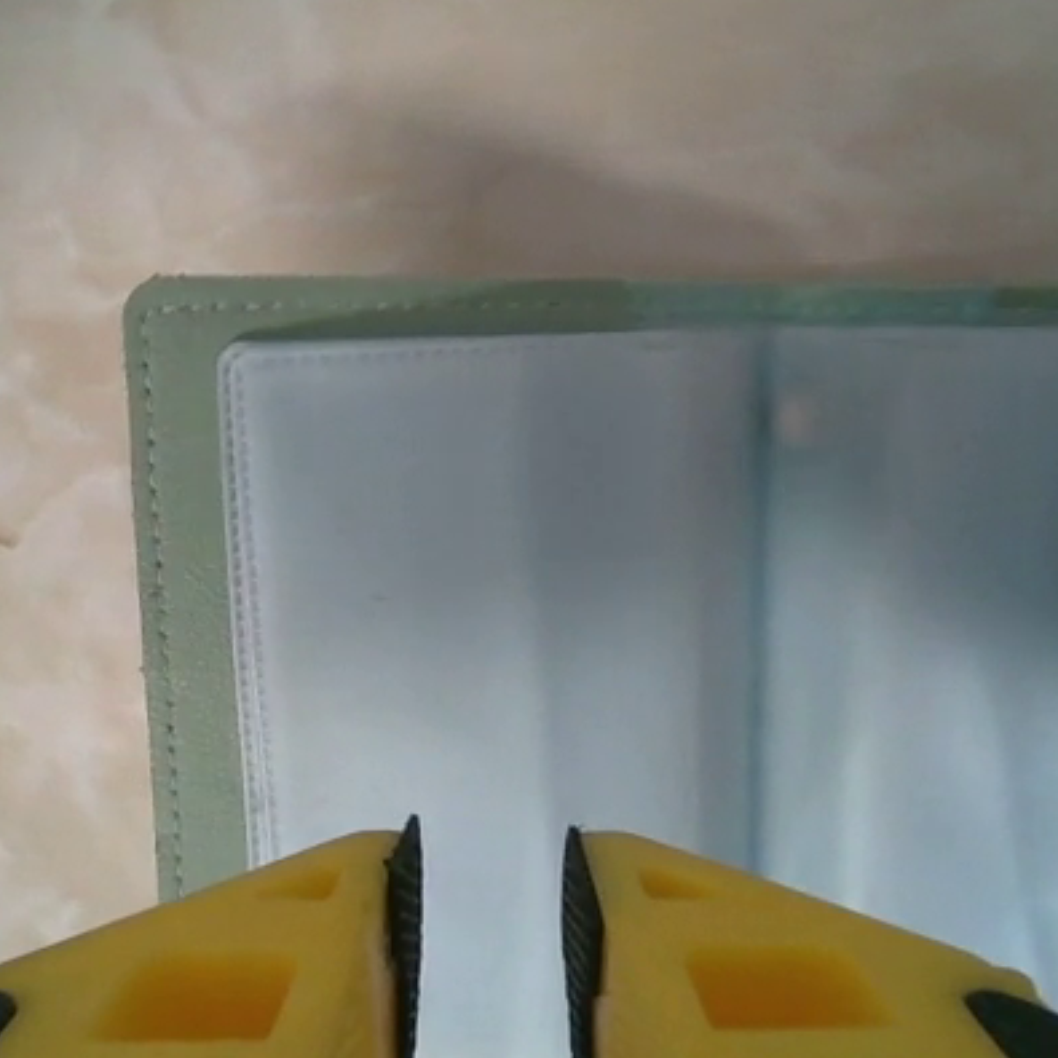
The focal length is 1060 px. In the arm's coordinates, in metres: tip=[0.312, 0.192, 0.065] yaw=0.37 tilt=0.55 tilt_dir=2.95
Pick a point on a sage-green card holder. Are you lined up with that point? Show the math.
Sage-green card holder: at (917, 606)
Going straight down, the gripper lands at: (629, 740)
Gap right in the image ≈ 0.030 m
Gap up in the image ≈ 0.016 m
Image right, in the arm's axes = (cos(yaw), sin(yaw)) = (cos(0.37), sin(0.37)) = (0.932, 0.362)
Image up, in the arm's axes = (-sin(yaw), cos(yaw)) = (-0.362, 0.932)
Move = gap right * image right + gap up * image up = 0.030 * (0.932, 0.362) + 0.016 * (-0.362, 0.932) = (0.022, 0.026) m
New position = tip + move = (0.312, 0.192) + (0.022, 0.026) = (0.334, 0.218) m
Distance to move = sqrt(0.022^2 + 0.026^2) = 0.034 m
Lined up (within 0.02 m)? 0.034 >= 0.02, so no
